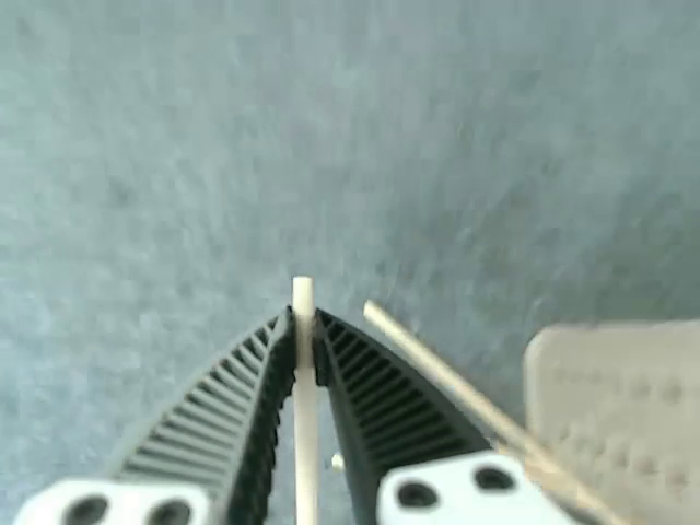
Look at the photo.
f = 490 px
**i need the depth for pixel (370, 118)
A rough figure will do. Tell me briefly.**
It's roughly 0.28 metres from the lens.

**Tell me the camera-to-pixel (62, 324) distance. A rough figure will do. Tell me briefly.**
It's 0.27 metres away.

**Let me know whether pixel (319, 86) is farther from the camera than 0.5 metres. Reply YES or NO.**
NO

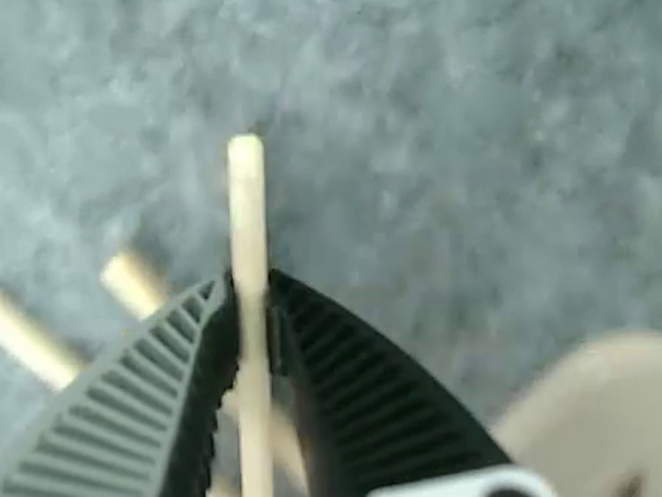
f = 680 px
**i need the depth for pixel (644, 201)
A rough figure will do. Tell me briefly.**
It's roughly 0.13 metres from the lens.

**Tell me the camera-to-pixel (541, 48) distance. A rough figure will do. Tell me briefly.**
It's 0.12 metres away.

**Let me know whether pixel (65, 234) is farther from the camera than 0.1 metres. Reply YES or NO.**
YES

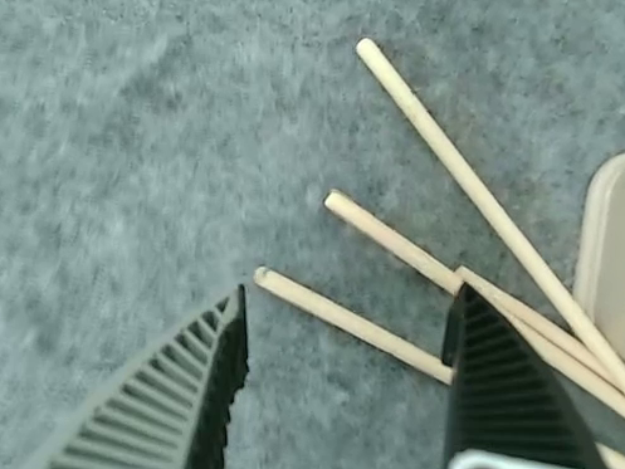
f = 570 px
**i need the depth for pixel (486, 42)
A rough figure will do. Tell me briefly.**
It's roughly 0.18 metres from the lens.

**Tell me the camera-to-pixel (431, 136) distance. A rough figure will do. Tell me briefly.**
It's 0.17 metres away.

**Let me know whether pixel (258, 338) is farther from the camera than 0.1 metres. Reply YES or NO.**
YES

